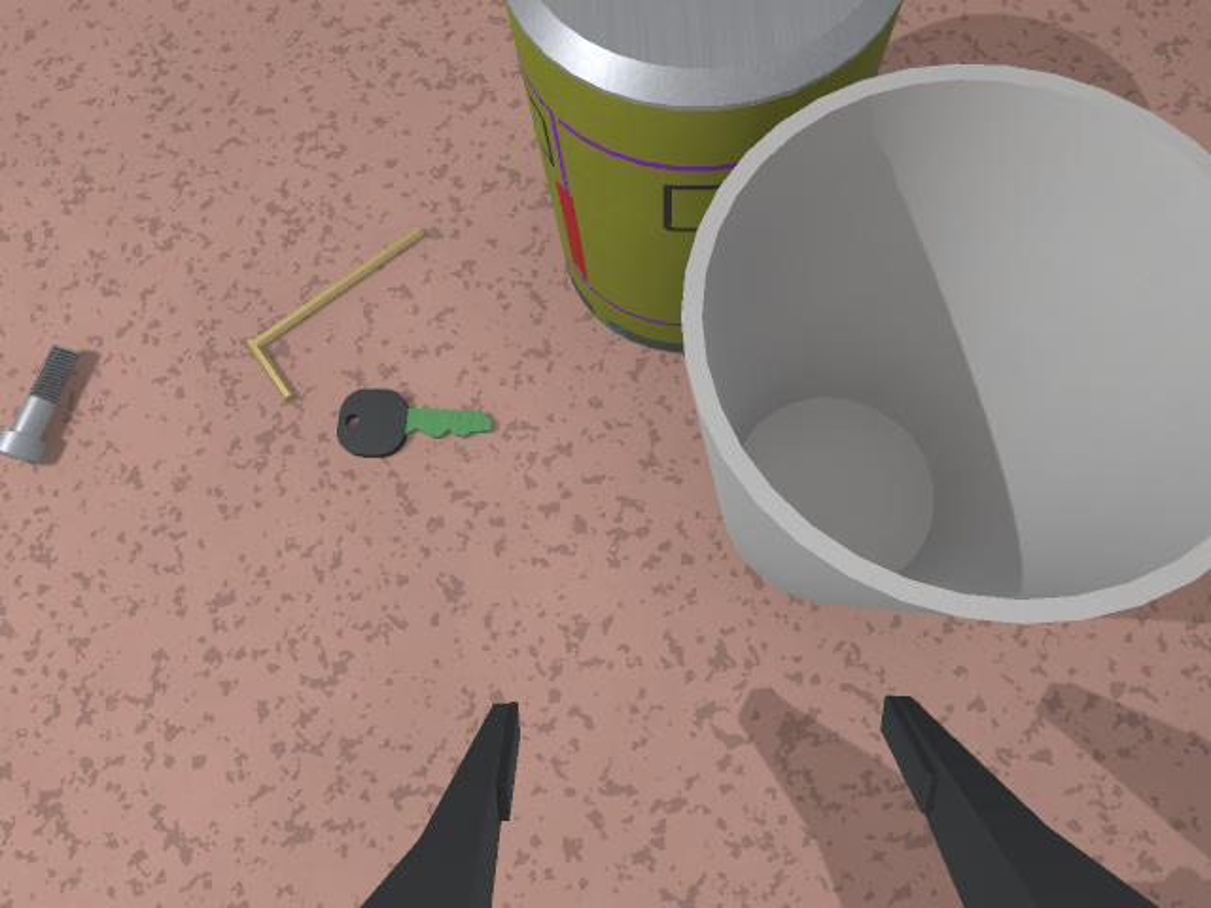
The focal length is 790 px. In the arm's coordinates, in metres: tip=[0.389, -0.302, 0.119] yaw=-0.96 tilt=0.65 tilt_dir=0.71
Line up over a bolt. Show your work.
Bolt: at (38, 407)
Spot straight below the gripper: (690, 705)
Offset right in the picture ≈ -0.188 m
Offset up in the picture ≈ 0.086 m
Picture right, in the arm's axes = (cos(yaw), sin(yaw)) = (cos(-0.96), sin(-0.96)) = (0.574, -0.819)
Picture up, in the arm's axes = (-sin(yaw), cos(yaw)) = (0.819, 0.574)
Move = offset right * picture right + offset up * picture up = -0.188 * (0.574, -0.819) + 0.086 * (0.819, 0.574) = (-0.037, 0.203) m
New position = tip + move = (0.389, -0.302) + (-0.037, 0.203) = (0.352, -0.099) m
Distance to move = sqrt((-0.037)^2 + 0.203^2) = 0.206 m
Lined up before the move (within 0.02 m)? 0.206 >= 0.02, so no
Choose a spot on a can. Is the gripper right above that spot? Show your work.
Can: at (668, 123)
Spot straight below the gripper: (690, 705)
Offset right in the picture ≈ -0.002 m
Offset up in the picture ≈ 0.097 m
Picture right, in the arm's axes = (cos(yaw), sin(yaw)) = (cos(-0.96), sin(-0.96)) = (0.574, -0.819)
Picture up, in the arm's axes = (-sin(yaw), cos(yaw)) = (0.819, 0.574)
Move = offset right * picture right + offset up * picture up = -0.002 * (0.574, -0.819) + 0.097 * (0.819, 0.574) = (0.078, 0.057) m
New position = tip + move = (0.389, -0.302) + (0.078, 0.057) = (0.467, -0.245) m
Distance to move = sqrt(0.078^2 + 0.057^2) = 0.097 m
Lined up (within 0.02 m)? 0.097 >= 0.02, so no
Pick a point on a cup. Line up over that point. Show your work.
Cup: at (962, 349)
Spot straight below the gripper: (690, 705)
Offset right in the picture ≈ 0.063 m
Offset up in the picture ≈ 0.077 m
Picture right, in the arm's axes = (cos(yaw), sin(yaw)) = (cos(-0.96), sin(-0.96)) = (0.574, -0.819)
Picture up, in the arm's axes = (-sin(yaw), cos(yaw)) = (0.819, 0.574)
Move = offset right * picture right + offset up * picture up = 0.063 * (0.574, -0.819) + 0.077 * (0.819, 0.574) = (0.099, -0.007) m
New position = tip + move = (0.389, -0.302) + (0.099, -0.007) = (0.488, -0.309) m
Distance to move = sqrt(0.099^2 + (-0.007)^2) = 0.099 m
Lined up before the move (within 0.02 m)? 0.099 >= 0.02, so no
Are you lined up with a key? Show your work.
Key: at (398, 422)
Spot straight below the gripper: (690, 705)
Offset right in the picture ≈ -0.081 m
Offset up in the picture ≈ 0.078 m
Picture right, in the arm's axes = (cos(yaw), sin(yaw)) = (cos(-0.96), sin(-0.96)) = (0.574, -0.819)
Picture up, in the arm's axes = (-sin(yaw), cos(yaw)) = (0.819, 0.574)
Move = offset right * picture right + offset up * picture up = -0.081 * (0.574, -0.819) + 0.078 * (0.819, 0.574) = (0.017, 0.111) m
New position = tip + move = (0.389, -0.302) + (0.017, 0.111) = (0.406, -0.191) m
Distance to move = sqrt(0.017^2 + 0.111^2) = 0.112 m
Lined up (within 0.02 m)? 0.112 >= 0.02, so no
